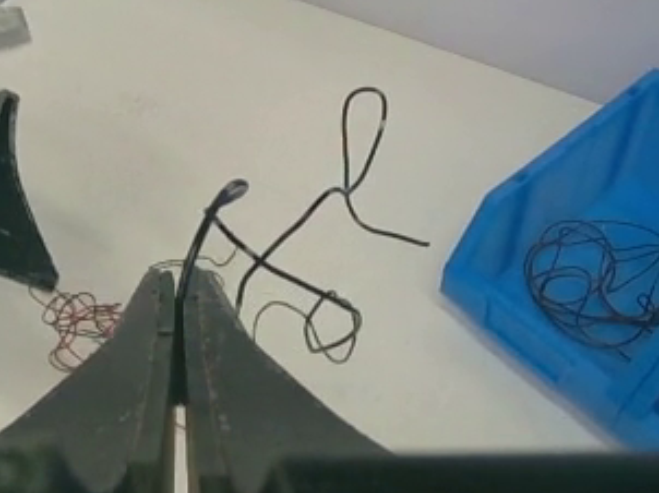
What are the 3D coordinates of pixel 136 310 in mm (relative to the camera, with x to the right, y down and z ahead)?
(-27, 9, 118)

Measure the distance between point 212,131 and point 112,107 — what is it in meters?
0.114

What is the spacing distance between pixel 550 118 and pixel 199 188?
33.7cm

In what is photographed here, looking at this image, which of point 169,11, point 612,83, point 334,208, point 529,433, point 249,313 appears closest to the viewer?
point 529,433

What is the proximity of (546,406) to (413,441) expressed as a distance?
0.330ft

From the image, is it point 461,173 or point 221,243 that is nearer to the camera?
point 221,243

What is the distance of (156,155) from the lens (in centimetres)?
80.4

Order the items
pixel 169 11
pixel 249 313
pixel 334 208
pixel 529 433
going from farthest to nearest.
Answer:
pixel 169 11, pixel 334 208, pixel 249 313, pixel 529 433

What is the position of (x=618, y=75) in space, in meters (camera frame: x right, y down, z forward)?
(0.262, -0.159, 0.823)

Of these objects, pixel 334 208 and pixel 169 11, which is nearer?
pixel 334 208

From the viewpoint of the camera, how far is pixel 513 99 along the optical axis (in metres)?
0.852

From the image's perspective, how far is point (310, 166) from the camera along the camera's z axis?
2.610 ft

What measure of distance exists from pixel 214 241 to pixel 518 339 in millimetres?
261

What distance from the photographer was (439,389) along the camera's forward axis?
0.659 meters

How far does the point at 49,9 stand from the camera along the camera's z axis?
0.954 meters

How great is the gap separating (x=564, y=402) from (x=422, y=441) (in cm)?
10.8

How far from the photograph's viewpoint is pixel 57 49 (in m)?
0.906

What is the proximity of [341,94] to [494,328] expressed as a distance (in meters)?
0.307

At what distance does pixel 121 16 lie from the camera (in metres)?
0.942

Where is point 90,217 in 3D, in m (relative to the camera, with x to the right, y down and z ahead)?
(-0.217, -0.026, 0.756)

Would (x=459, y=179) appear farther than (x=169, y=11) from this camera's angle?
No

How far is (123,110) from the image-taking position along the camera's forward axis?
2.768 feet

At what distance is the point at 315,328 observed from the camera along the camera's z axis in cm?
69.0
